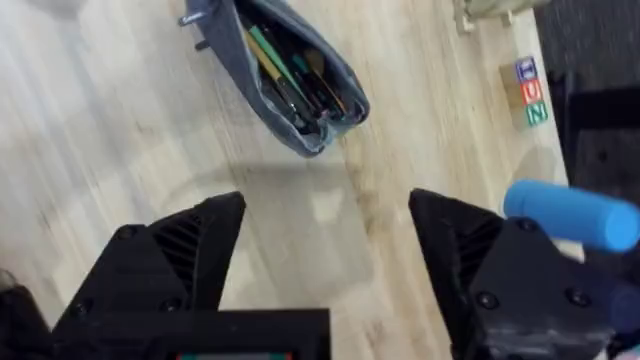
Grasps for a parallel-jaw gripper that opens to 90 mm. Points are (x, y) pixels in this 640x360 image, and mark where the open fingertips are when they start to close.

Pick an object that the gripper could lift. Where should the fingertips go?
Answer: [[493, 97], [547, 103]]

